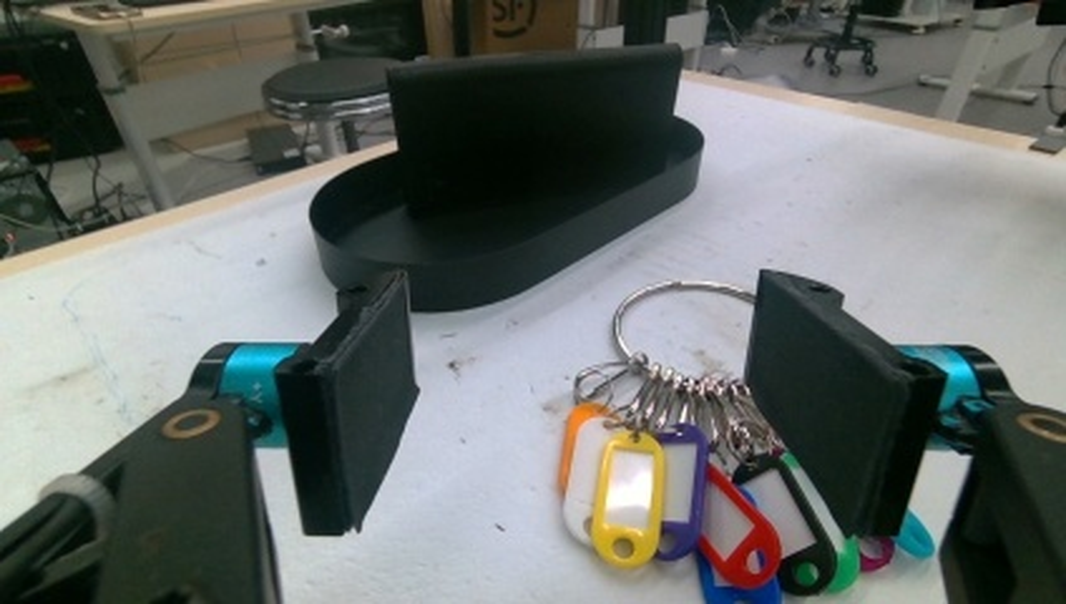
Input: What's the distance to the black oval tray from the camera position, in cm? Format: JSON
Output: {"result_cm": 33.3}
